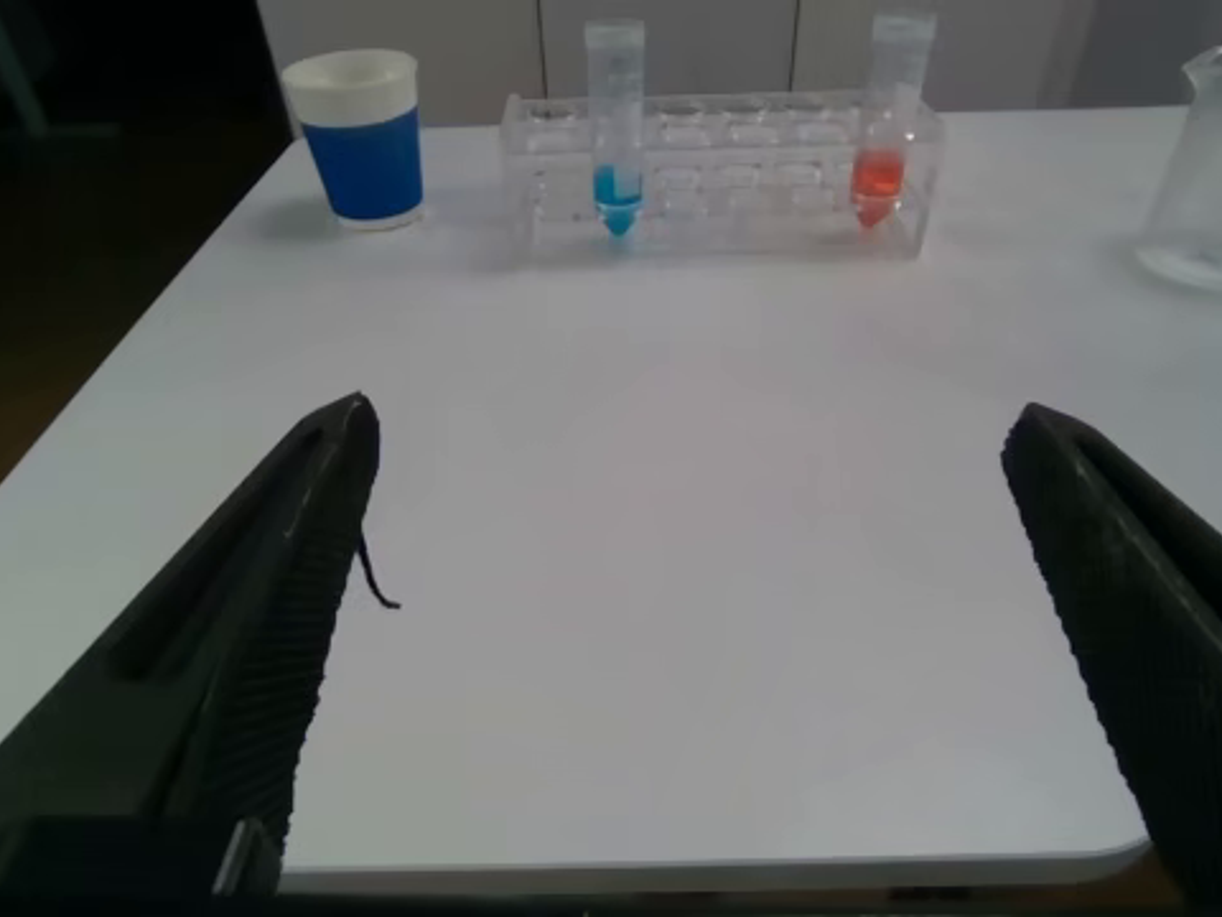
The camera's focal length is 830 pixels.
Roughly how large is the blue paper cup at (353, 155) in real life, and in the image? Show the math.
Actual size ≈ 10.7 cm
Edges: (349, 52), (357, 228)
Size in the image = √((357 - 349)² + (228 - 52)²) = 176 px
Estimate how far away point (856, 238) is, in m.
0.480
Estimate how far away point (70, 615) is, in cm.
29.2
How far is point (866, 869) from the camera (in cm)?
21.9
